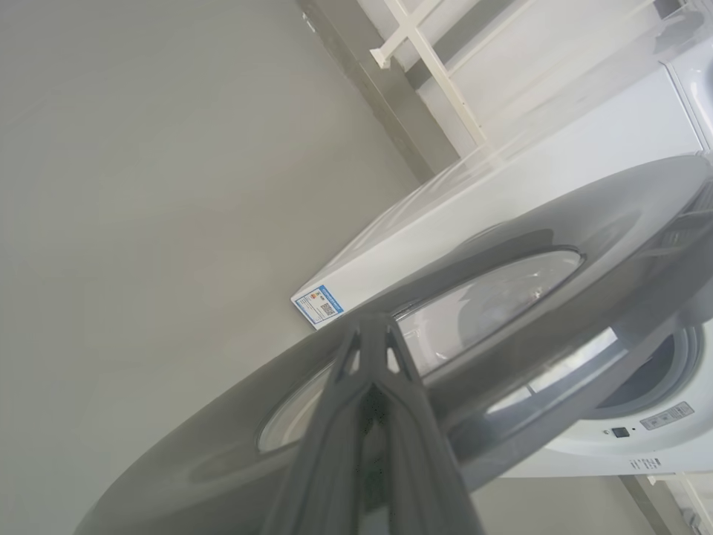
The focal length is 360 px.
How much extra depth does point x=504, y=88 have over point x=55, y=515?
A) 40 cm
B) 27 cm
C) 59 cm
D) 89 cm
C
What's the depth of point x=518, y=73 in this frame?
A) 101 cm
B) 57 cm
A
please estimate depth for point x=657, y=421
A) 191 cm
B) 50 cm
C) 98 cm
B
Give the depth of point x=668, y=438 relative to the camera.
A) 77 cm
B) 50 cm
B
